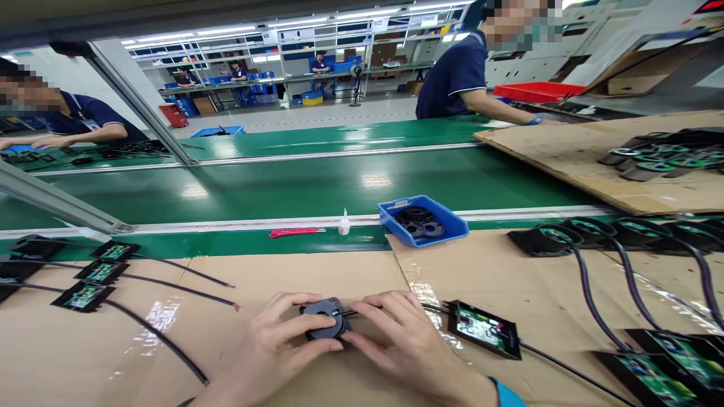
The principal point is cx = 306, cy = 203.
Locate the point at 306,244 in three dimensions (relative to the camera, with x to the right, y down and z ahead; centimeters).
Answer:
(0.1, 12.0, 39.9)

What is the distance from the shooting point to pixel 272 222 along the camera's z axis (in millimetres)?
459

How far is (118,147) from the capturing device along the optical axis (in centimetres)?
100.5

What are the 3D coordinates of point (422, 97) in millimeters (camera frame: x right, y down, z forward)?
(669, -808, 1023)

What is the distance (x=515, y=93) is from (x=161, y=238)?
2317 mm

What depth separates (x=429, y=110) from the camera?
1031mm

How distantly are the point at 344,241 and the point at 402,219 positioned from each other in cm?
14.1

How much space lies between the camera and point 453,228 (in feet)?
1.150

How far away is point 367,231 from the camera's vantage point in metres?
0.413

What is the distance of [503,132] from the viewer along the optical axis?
2.219ft

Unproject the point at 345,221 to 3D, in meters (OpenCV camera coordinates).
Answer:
(0.082, 0.047, 0.374)

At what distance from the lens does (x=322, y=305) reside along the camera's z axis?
0.776 ft

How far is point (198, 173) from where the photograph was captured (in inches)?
32.28

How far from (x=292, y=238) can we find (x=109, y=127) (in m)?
1.412

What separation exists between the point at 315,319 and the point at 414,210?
0.344 metres

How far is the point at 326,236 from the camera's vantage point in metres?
0.413
